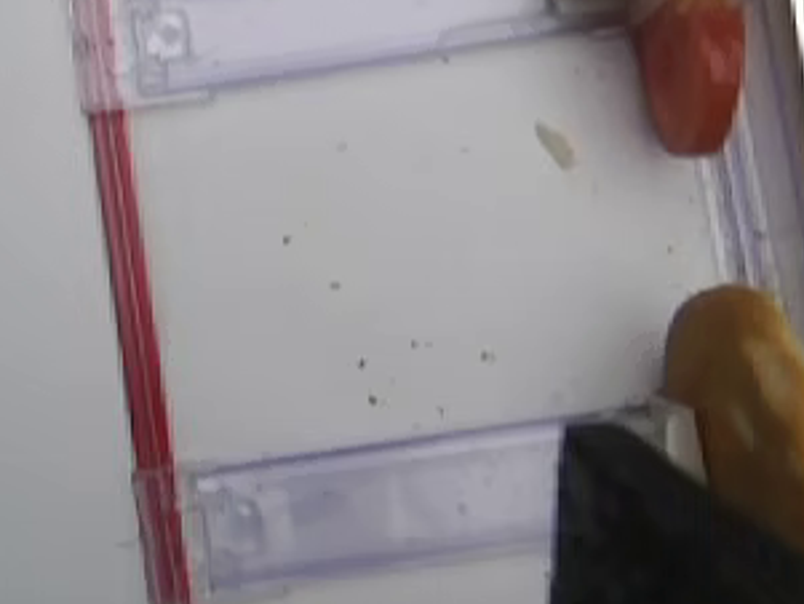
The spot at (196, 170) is 0.0cm above the tabletop.
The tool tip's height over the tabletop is 24.1cm.
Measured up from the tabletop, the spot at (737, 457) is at 6.6cm.
